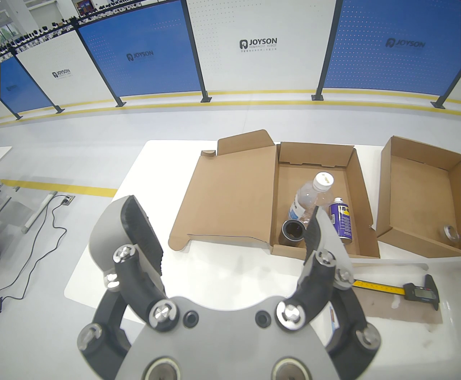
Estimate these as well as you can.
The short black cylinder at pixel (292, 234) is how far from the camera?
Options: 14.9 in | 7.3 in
14.9 in
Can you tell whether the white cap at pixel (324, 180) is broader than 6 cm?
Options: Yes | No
No
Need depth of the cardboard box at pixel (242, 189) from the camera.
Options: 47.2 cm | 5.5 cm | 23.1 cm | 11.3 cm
47.2 cm
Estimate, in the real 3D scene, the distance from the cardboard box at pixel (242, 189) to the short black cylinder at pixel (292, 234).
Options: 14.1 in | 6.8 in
6.8 in
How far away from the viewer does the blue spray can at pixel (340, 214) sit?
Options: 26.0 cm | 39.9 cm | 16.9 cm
39.9 cm
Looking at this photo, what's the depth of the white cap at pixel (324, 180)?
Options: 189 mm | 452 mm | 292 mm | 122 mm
292 mm
